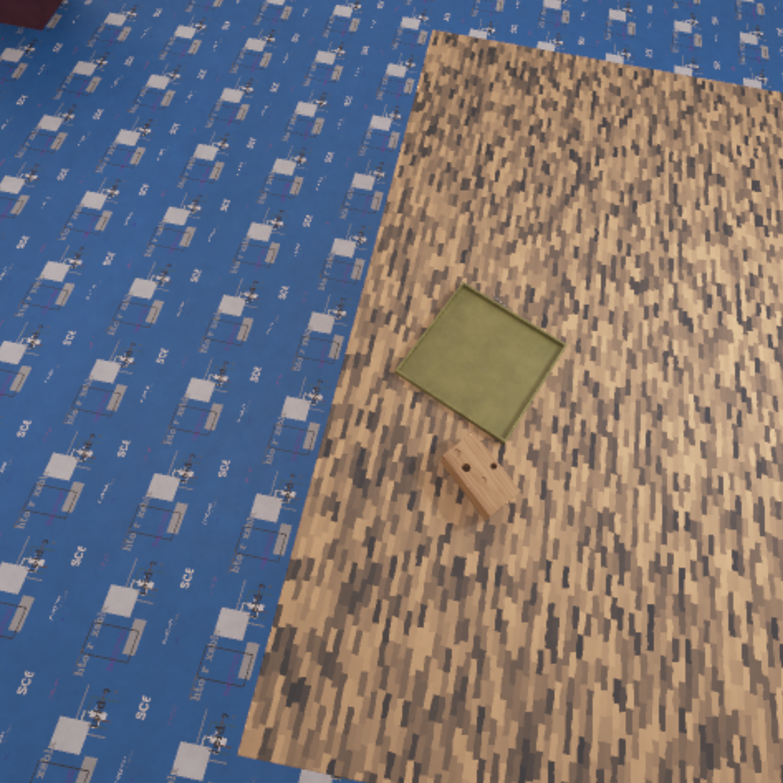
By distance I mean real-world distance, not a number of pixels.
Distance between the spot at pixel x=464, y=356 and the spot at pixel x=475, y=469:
280 millimeters
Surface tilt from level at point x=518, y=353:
0 degrees
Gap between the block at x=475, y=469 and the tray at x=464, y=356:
34 millimeters
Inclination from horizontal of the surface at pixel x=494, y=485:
1 degree
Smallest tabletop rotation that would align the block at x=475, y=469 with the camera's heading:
36 degrees
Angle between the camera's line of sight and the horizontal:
70 degrees
